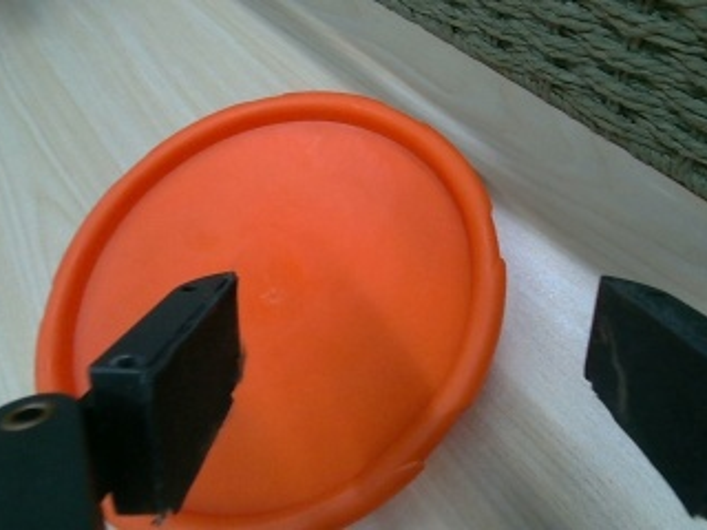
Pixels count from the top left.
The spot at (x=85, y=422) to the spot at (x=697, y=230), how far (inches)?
6.4
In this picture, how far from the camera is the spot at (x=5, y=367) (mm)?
184
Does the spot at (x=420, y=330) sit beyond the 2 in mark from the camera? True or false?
true
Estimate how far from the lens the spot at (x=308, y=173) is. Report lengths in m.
0.177
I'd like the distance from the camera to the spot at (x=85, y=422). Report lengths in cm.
6.2
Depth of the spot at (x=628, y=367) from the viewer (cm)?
8.3
